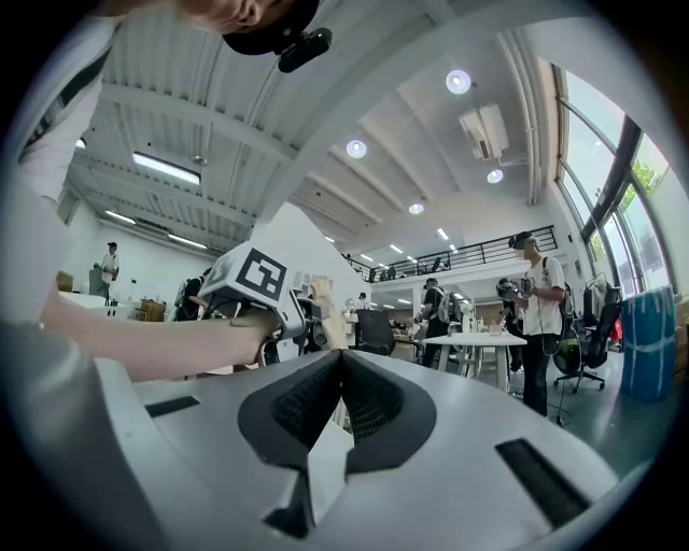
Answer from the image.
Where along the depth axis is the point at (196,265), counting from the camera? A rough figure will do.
3.7 m

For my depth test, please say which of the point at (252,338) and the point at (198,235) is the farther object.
The point at (198,235)

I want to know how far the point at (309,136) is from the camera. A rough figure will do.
1.4 m

